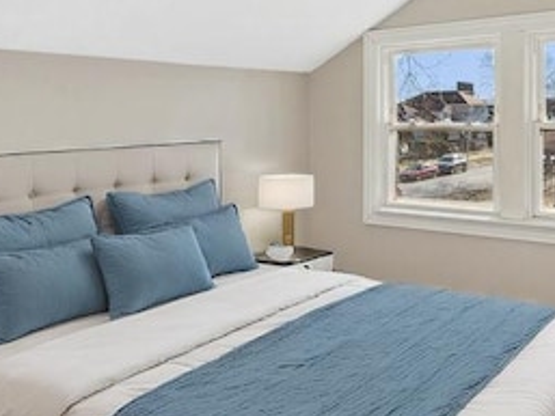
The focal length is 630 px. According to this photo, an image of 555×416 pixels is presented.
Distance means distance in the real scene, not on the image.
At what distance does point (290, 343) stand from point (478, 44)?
2.48 m

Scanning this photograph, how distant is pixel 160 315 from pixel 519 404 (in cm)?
159

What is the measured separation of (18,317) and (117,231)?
2.67ft

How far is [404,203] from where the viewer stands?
4.59 meters

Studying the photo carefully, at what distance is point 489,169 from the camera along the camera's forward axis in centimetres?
410

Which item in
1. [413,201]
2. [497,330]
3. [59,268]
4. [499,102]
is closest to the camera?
[497,330]

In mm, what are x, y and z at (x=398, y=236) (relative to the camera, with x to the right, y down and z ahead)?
(876, 199, 4527)

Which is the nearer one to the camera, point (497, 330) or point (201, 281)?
point (497, 330)

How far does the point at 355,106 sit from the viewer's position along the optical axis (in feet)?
15.1

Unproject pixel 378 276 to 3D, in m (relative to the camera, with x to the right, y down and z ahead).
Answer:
(0.76, 0.49, 4.68)

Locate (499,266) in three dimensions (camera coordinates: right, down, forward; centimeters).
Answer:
(145, 39, 402)

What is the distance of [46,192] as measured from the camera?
3450 mm

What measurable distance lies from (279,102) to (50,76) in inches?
64.8

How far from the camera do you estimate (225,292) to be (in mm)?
3252

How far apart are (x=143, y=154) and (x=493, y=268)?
2254 mm

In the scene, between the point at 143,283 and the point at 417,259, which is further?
the point at 417,259

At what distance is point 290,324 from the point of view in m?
2.74

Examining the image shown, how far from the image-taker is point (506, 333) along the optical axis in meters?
2.44

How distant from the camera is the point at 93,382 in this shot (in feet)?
7.59

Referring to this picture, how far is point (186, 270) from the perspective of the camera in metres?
3.24

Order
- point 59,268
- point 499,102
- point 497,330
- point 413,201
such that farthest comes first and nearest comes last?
point 413,201 → point 499,102 → point 59,268 → point 497,330

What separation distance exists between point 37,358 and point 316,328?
0.96 metres

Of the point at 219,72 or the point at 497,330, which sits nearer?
the point at 497,330
